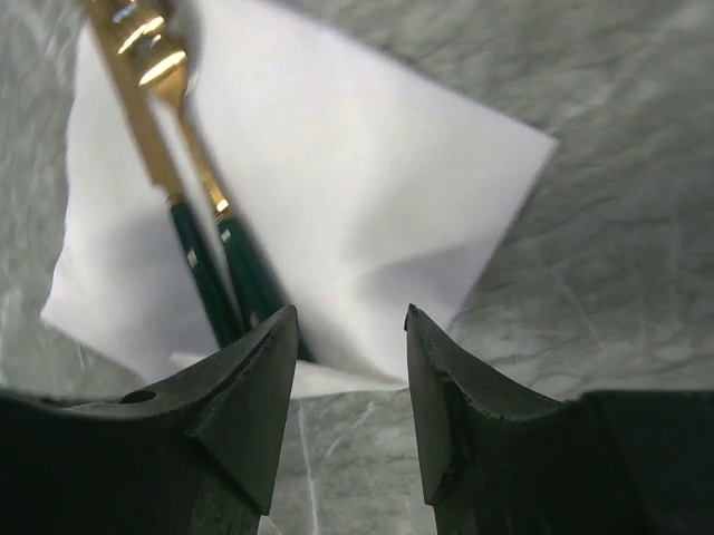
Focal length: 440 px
Where's the green handle at pixel x=224, y=322 relative to the claw, left or right? -> From what I can see, left.
Depth estimate for the green handle at pixel x=224, y=322, please. Round it. -> Maybe 20 centimeters.
